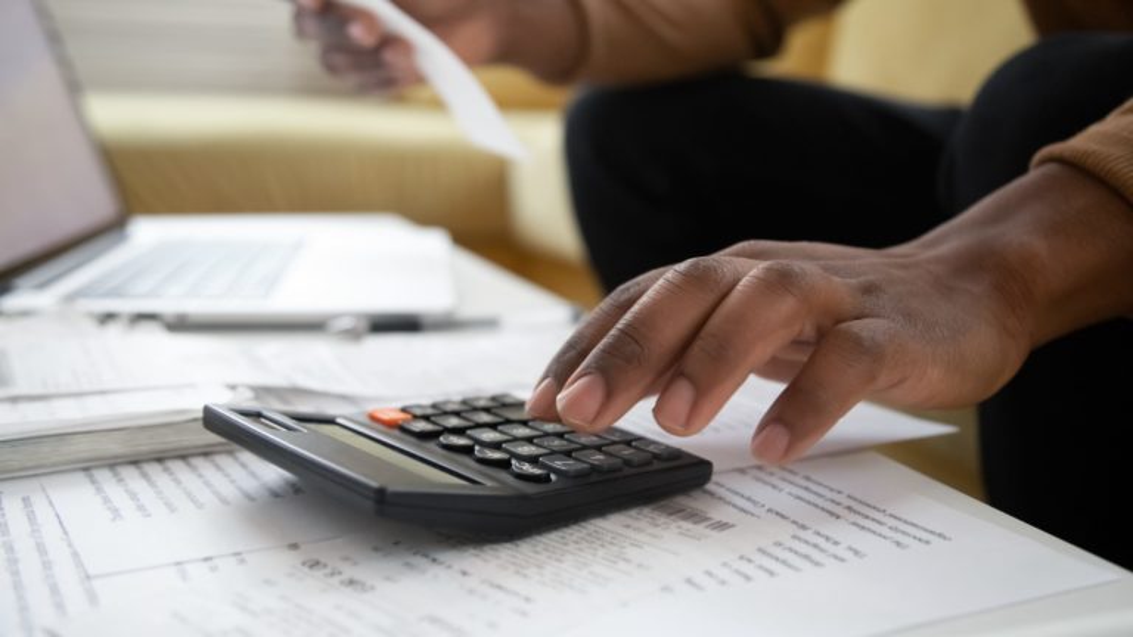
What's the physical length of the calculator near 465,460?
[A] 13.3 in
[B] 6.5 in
B
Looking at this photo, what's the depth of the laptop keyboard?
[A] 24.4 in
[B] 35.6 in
B
